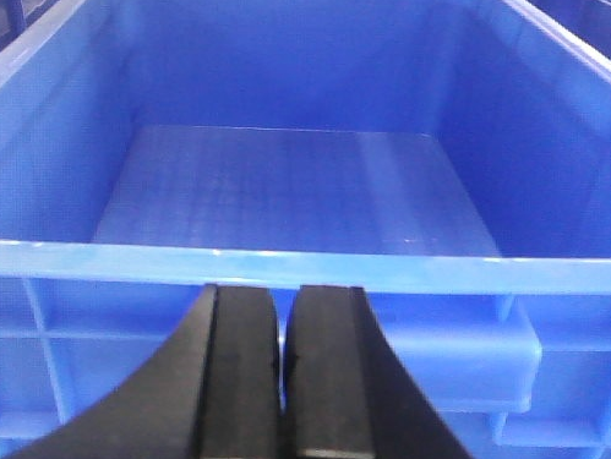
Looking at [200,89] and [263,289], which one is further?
[200,89]

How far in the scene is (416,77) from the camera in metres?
0.566

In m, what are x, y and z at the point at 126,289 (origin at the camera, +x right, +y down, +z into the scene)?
(-0.054, 0.018, 0.180)

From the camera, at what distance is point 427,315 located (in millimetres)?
188

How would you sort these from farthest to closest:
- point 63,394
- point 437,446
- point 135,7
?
point 135,7, point 63,394, point 437,446

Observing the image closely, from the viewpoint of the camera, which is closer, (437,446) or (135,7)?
(437,446)

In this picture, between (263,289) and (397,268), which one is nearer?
(263,289)

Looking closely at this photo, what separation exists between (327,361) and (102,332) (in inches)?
4.54

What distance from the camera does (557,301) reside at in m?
0.192

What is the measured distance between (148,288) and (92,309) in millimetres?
21

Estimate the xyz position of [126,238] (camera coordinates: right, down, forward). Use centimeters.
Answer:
(-12.9, 0.6, 43.0)

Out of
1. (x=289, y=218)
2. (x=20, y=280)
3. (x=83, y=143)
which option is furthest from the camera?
(x=289, y=218)

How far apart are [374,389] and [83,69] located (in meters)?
0.365

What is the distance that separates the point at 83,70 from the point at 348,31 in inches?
9.77

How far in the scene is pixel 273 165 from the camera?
53.2 centimetres

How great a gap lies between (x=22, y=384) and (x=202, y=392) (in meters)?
0.151

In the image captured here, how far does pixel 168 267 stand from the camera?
0.571 ft

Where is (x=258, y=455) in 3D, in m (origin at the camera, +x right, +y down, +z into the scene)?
(-0.006, 0.027, 0.075)

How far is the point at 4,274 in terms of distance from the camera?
0.167 metres

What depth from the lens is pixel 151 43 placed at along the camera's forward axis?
535mm

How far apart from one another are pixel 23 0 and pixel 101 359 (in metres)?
0.746

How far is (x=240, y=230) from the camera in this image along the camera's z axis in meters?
0.450

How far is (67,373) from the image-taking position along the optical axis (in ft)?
0.660
